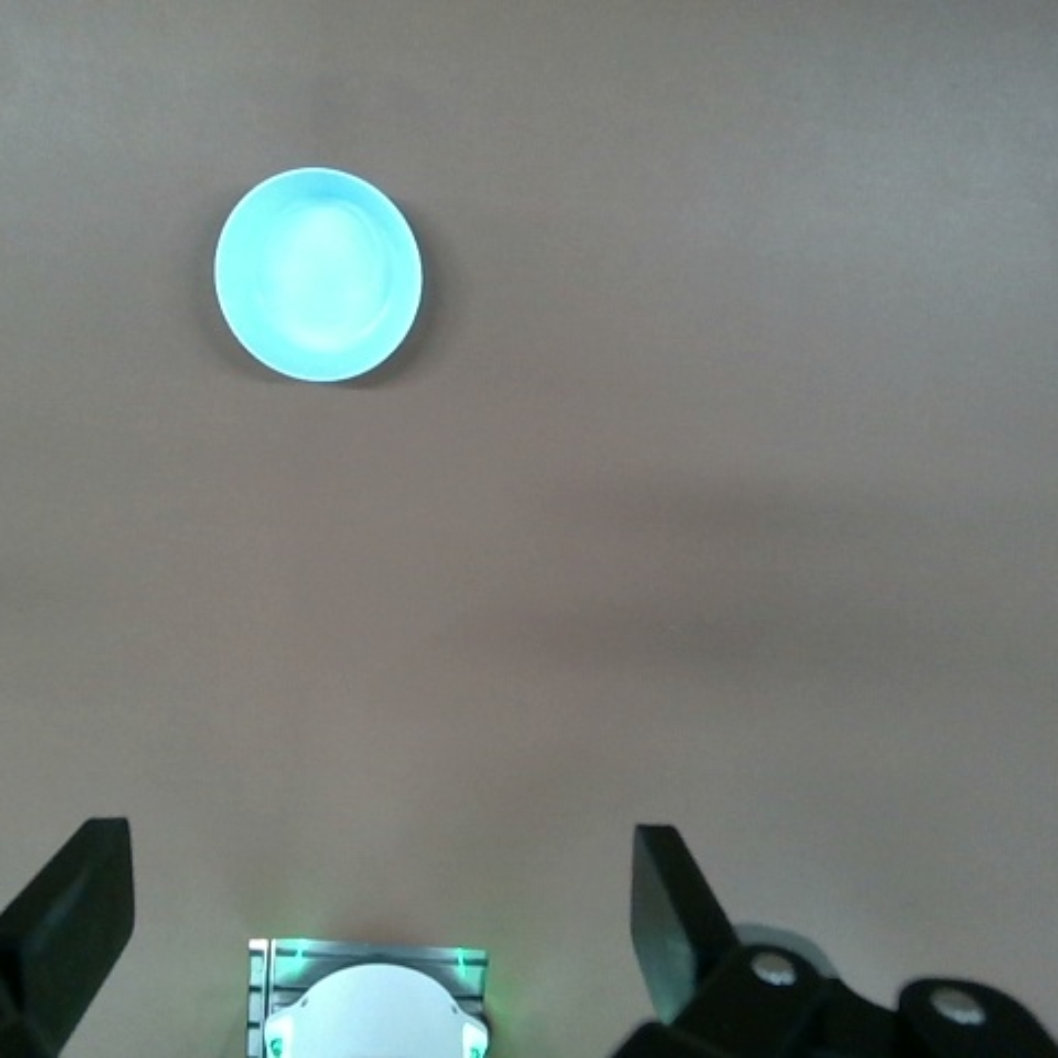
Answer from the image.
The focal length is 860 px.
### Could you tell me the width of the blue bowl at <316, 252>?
0.121 meters

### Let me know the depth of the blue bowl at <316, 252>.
0.530 meters

